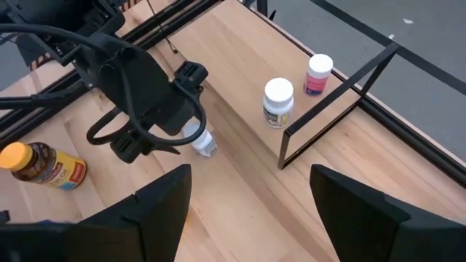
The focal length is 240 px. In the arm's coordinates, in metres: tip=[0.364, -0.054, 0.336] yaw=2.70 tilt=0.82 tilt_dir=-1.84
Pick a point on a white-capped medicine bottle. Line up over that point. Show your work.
White-capped medicine bottle: pixel (279, 99)
Where the gripper would land: (271, 225)
Gap right in the picture ≈ 0.027 m
Gap up in the picture ≈ 0.169 m
Picture right, in the arm's axes = (cos(yaw), sin(yaw)) = (cos(2.70), sin(2.70)) = (-0.904, 0.427)
Picture up, in the arm's axes = (-sin(yaw), cos(yaw)) = (-0.427, -0.904)
Move = gap right * picture right + gap up * picture up = 0.027 * (-0.904, 0.427) + 0.169 * (-0.427, -0.904) = (-0.097, -0.141) m
Target = tip + move = (0.364, -0.054) + (-0.097, -0.141) = (0.267, -0.195) m
Length of the move = sqrt((-0.097)^2 + (-0.141)^2) = 0.171 m
Lined up before the move (within 0.02 m)? 0.171 >= 0.02, so no
